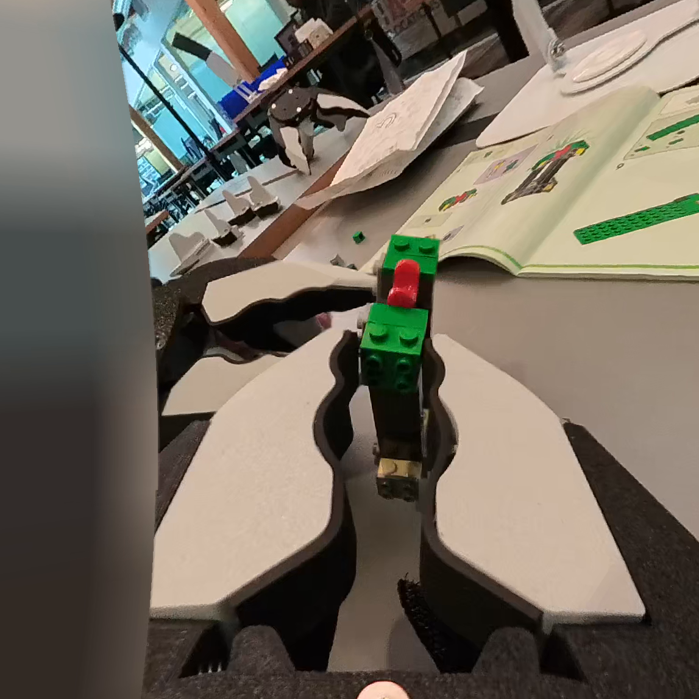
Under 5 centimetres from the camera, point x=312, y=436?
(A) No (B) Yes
A

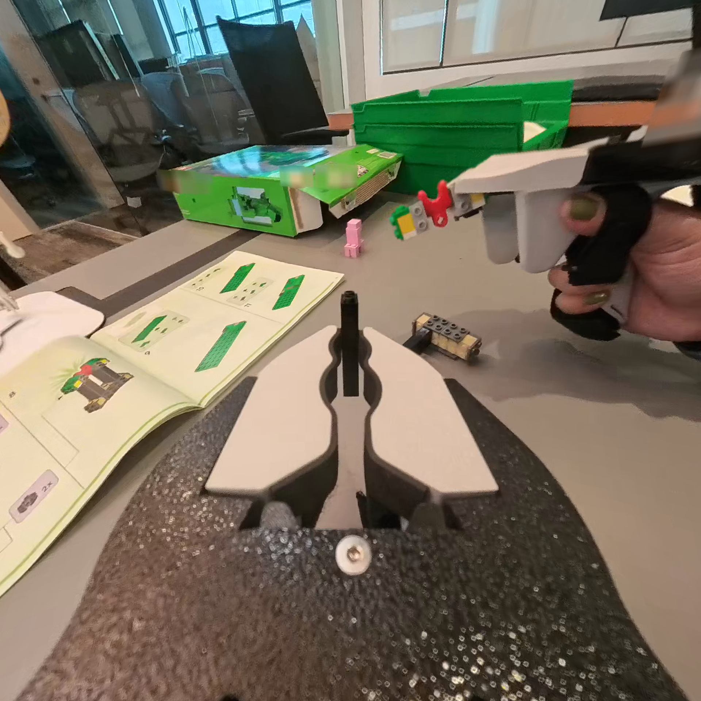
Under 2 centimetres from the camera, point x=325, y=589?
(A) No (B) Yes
A

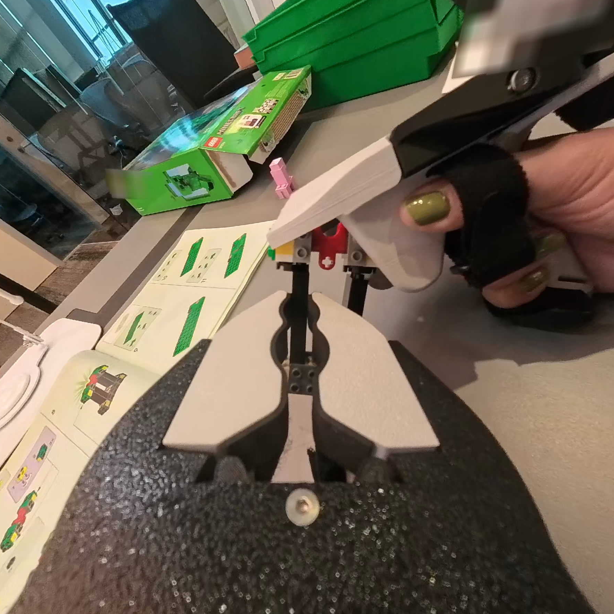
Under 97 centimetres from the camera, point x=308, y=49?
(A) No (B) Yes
B

